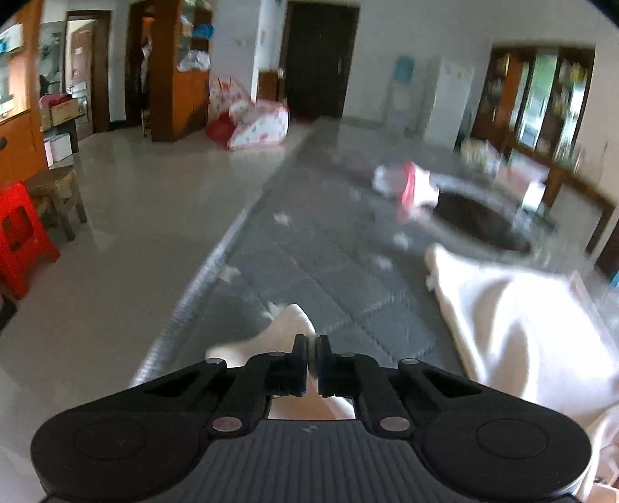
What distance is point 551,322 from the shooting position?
0.24 metres

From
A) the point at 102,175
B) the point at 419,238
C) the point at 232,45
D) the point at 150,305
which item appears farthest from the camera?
the point at 232,45

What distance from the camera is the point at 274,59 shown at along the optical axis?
3.32 meters

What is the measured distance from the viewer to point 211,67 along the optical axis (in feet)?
9.10

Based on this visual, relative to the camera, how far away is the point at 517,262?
1.117 ft

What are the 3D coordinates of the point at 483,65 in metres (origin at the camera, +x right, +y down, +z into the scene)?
(2.570, -3.093, 2.871)

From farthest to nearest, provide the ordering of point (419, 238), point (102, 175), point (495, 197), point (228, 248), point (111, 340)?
point (102, 175)
point (111, 340)
point (495, 197)
point (419, 238)
point (228, 248)

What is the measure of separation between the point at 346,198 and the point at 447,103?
3907 millimetres

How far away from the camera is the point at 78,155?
7.966 ft

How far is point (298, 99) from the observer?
3.84 meters

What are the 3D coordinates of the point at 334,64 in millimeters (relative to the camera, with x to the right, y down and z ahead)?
(335, -3084, 3445)

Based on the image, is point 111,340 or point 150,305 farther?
point 150,305

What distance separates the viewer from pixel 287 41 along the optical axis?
327.5cm

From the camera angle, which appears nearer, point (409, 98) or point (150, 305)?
point (150, 305)

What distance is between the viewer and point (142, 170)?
2091mm

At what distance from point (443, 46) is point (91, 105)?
17.463 ft

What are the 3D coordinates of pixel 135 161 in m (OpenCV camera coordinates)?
(-1.713, -1.069, 2.261)

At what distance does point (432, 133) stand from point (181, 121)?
3.23 metres

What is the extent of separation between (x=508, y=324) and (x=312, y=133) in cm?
64.6

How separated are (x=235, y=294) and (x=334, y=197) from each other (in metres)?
0.22

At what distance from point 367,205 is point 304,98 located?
4290mm

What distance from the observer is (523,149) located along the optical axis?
1.50 m
